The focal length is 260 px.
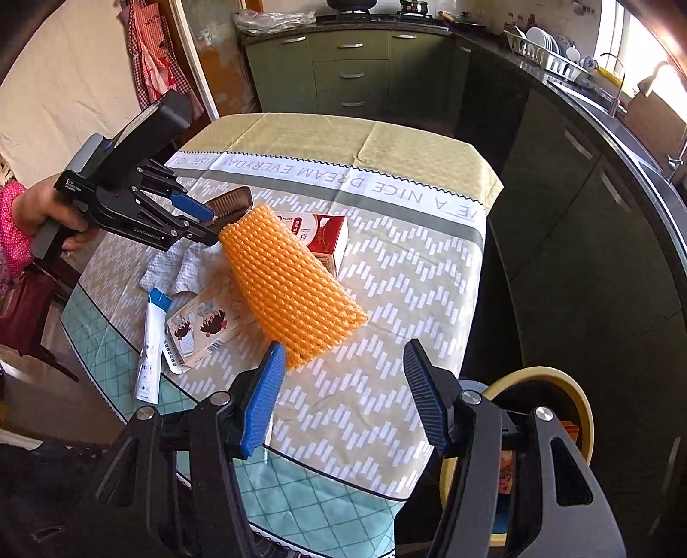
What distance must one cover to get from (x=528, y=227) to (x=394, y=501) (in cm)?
92.1

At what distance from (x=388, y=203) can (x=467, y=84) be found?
1328 mm

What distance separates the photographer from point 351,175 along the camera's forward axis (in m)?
0.335

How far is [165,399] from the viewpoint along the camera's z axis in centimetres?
21.3

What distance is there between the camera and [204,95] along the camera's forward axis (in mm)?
880

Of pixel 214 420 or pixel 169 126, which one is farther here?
pixel 169 126

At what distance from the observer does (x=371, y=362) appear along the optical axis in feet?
0.728

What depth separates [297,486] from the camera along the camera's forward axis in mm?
173

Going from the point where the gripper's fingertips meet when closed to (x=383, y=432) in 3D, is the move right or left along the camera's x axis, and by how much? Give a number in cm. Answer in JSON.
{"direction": "right", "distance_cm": 3.4}

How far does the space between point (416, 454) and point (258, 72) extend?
75.39 inches

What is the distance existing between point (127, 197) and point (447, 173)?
377 mm

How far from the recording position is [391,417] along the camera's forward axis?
0.650 feet

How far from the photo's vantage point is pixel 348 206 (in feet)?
1.013

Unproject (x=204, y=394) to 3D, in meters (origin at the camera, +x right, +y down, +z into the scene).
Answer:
(-0.132, 0.107, 0.215)

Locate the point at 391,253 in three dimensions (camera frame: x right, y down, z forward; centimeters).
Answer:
(5.3, -3.1, 27.2)

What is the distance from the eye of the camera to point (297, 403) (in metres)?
0.210

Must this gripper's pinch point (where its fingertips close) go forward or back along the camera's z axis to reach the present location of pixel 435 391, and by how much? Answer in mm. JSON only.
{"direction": "back", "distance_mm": 46}

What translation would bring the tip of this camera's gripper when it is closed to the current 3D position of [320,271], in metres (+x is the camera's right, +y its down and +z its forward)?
(-0.017, -0.046, 0.081)

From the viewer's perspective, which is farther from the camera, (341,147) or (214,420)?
(341,147)

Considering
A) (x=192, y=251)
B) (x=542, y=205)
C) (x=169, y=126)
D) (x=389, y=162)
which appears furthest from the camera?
(x=542, y=205)

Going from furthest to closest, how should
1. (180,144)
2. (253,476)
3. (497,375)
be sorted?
(180,144)
(497,375)
(253,476)

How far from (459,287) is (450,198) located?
0.417ft

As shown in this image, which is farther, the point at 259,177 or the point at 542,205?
the point at 542,205

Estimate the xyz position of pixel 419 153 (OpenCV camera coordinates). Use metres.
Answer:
(0.119, -0.195, 0.353)

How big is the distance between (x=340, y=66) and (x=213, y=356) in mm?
1712

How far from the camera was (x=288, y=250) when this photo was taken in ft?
0.689

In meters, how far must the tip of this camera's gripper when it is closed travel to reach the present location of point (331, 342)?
0.073
